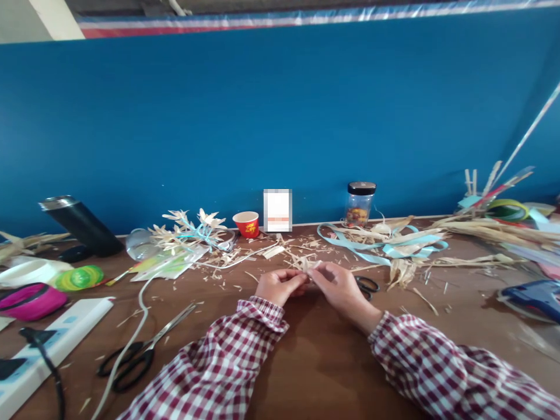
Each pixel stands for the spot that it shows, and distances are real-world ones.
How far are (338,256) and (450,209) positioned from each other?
17.89 inches

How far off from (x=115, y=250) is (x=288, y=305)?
53.9 cm

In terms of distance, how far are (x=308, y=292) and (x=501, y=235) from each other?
529mm

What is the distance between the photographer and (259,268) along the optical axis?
43.2 centimetres

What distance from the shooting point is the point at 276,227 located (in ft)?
1.684

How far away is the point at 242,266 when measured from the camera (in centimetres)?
44.1

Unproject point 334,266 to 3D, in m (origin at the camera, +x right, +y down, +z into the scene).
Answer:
(0.102, 0.137, 0.333)

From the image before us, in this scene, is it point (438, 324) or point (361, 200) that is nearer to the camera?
point (438, 324)

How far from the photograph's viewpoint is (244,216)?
0.540 meters

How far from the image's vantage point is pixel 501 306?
303 mm

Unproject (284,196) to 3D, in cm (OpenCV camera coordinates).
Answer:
(1.3, -5.1, 51.4)

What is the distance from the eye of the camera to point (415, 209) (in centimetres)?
61.7

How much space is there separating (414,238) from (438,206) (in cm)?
24.7

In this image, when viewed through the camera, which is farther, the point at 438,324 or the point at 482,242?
the point at 482,242

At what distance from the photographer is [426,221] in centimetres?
57.2

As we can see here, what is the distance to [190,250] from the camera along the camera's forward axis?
475mm

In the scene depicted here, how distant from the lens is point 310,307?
1.090 ft

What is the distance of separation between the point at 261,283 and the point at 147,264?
337 mm

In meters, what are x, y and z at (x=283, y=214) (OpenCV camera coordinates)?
(0.011, 0.015, 0.515)

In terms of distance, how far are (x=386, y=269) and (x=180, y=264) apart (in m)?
0.483
